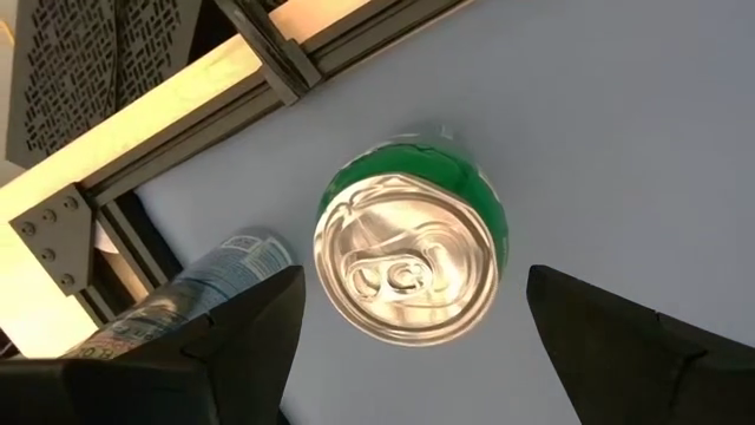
Looking at this wrist-camera photo, should the end effector go up or down to be pointed right at the green aluminium soda can at (413, 230)?
up
Looking at this photo, what's the depth of the green aluminium soda can at (413, 230) in cm? Leave out the unit.
10.3
